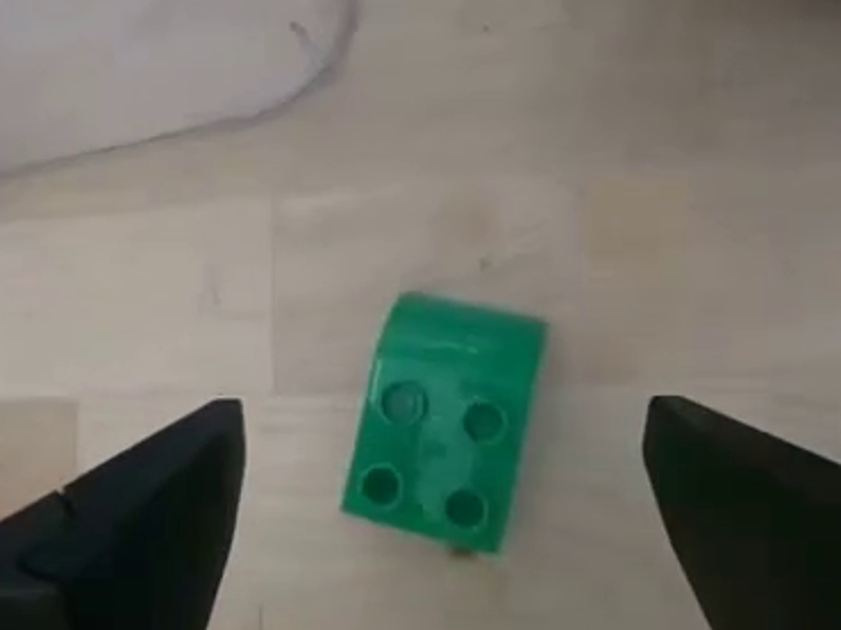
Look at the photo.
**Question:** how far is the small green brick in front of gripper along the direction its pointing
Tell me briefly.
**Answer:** About 1.4 inches.

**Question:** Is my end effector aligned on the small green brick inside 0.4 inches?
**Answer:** no

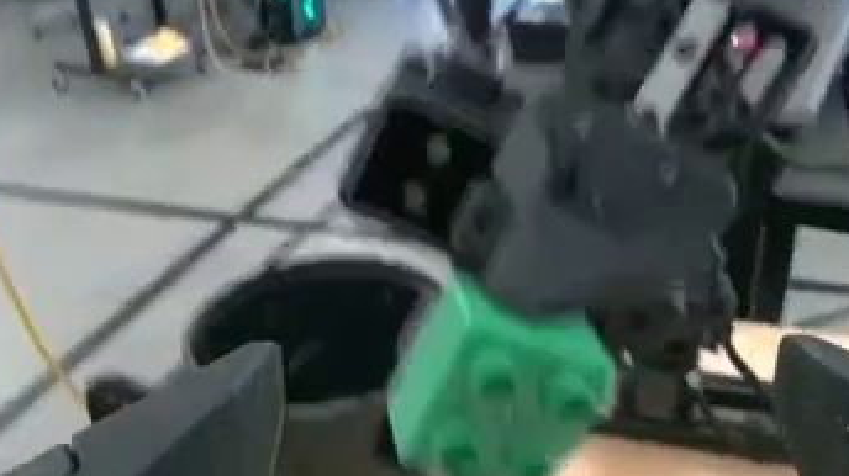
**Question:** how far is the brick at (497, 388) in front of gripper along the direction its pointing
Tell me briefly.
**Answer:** About 1.2 inches.

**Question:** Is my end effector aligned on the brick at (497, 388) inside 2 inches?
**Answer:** yes

